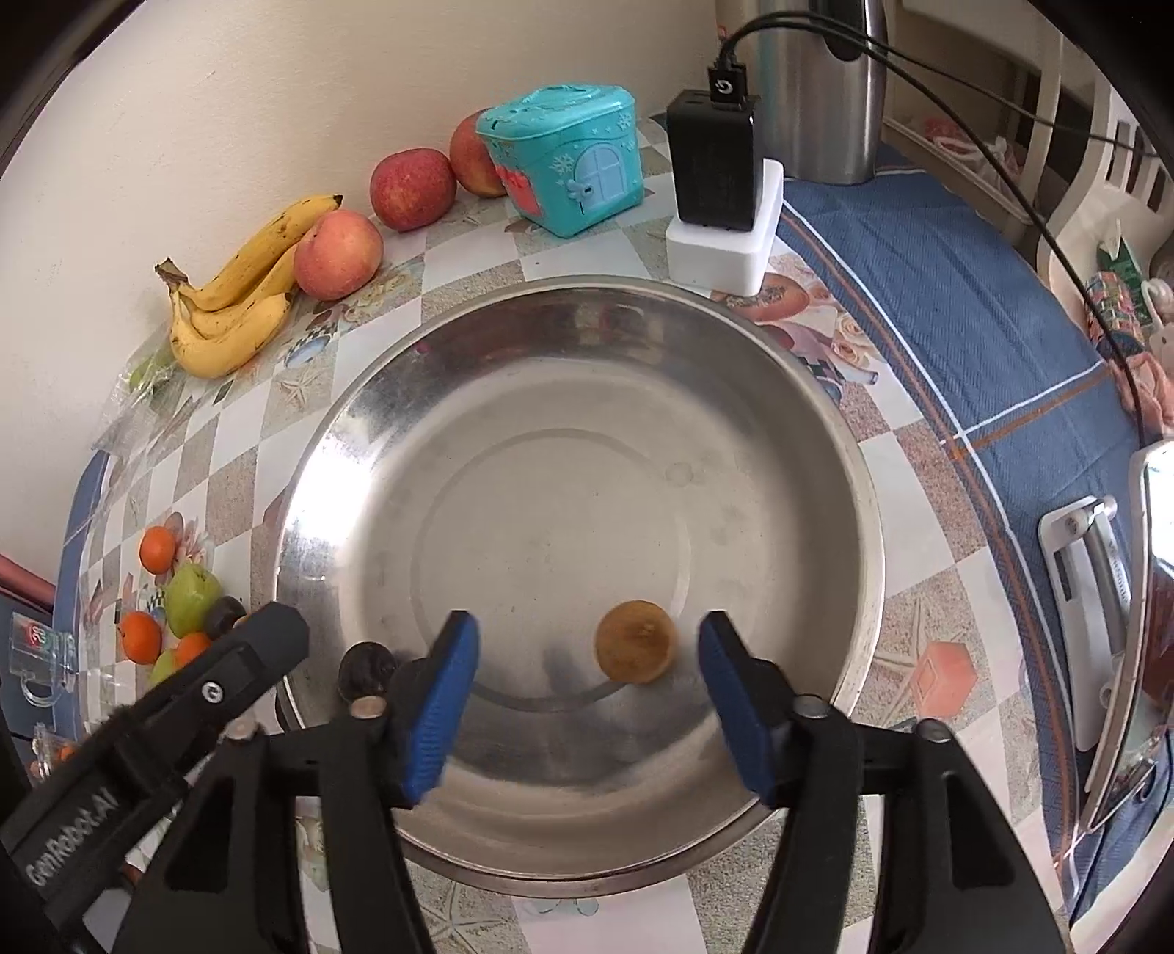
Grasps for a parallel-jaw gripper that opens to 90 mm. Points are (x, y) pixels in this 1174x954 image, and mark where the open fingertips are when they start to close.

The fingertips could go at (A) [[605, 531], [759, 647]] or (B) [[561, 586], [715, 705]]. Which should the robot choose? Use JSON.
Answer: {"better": "B", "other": "misses"}

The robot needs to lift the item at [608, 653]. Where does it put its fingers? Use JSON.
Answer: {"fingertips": [[592, 702], [679, 584]]}

